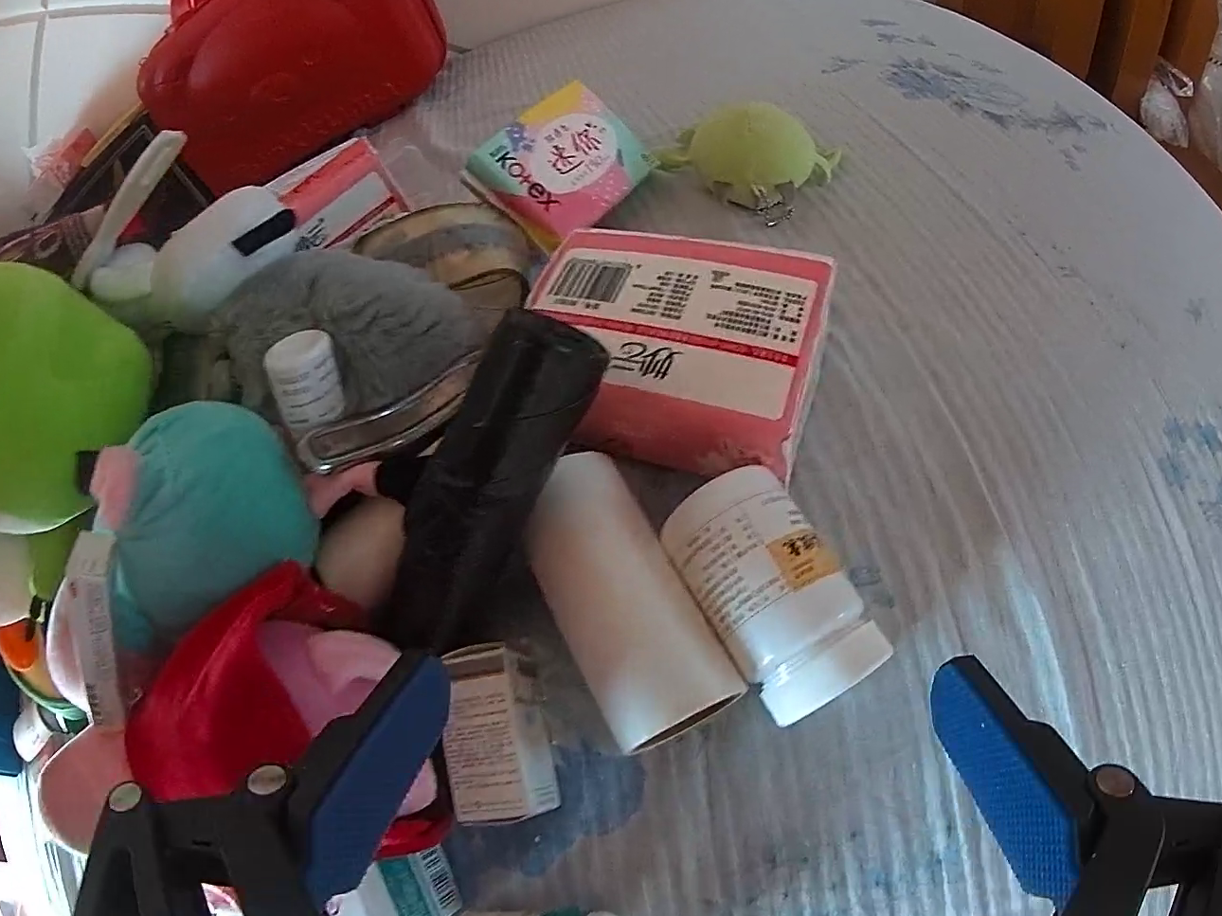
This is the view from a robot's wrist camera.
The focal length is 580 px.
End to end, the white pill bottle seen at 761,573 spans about 77 millimeters.
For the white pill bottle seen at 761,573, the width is 45 millimeters.
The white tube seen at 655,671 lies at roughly 171 millimeters from the camera.
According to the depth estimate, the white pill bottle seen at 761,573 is 172 millimeters from the camera.
